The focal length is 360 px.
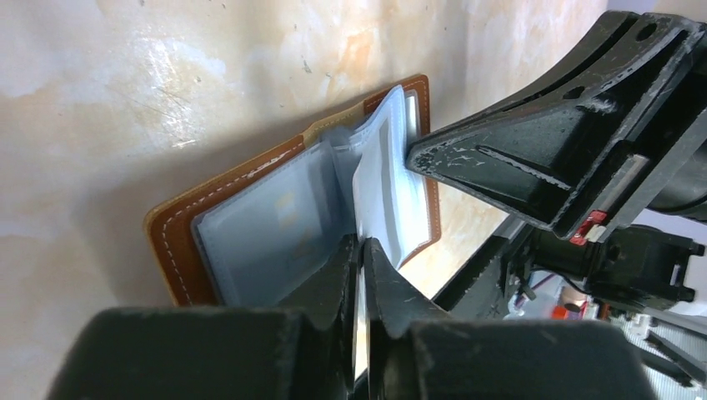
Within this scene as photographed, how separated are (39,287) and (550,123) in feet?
0.627

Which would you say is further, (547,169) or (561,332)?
(547,169)

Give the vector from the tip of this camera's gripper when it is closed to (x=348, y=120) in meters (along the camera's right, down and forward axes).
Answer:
(-0.005, -0.054, 0.006)

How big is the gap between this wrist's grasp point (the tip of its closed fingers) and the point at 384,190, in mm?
34

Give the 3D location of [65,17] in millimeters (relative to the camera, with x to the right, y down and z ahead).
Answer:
(-66, -41, 80)

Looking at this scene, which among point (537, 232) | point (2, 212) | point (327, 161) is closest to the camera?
point (2, 212)

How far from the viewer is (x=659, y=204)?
0.179 metres

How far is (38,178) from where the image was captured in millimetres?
83

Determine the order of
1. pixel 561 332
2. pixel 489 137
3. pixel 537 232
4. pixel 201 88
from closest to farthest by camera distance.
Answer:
pixel 561 332
pixel 201 88
pixel 489 137
pixel 537 232

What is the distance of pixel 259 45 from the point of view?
0.117 m

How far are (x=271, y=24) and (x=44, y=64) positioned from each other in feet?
0.208

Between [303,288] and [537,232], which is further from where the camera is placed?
[537,232]

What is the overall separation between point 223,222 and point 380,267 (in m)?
0.050

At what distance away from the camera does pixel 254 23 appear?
114mm

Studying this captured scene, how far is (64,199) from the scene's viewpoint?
0.286 feet

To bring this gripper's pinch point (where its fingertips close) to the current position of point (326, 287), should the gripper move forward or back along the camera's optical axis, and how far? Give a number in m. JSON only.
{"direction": "back", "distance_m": 0.059}

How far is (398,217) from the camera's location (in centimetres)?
18.5

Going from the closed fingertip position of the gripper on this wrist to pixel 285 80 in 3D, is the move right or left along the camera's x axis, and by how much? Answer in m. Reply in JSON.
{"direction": "left", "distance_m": 0.026}

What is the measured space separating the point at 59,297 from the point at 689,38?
0.729ft

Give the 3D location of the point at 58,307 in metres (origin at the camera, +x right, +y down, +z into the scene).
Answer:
(-0.077, 0.028, 0.091)

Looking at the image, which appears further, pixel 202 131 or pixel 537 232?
pixel 537 232

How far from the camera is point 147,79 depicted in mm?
95

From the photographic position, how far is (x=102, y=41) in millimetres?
86

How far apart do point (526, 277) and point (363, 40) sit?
0.379m

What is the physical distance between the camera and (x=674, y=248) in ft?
1.158

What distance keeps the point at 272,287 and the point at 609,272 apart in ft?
1.264

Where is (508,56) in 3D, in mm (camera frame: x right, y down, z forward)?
(117, -113, 281)
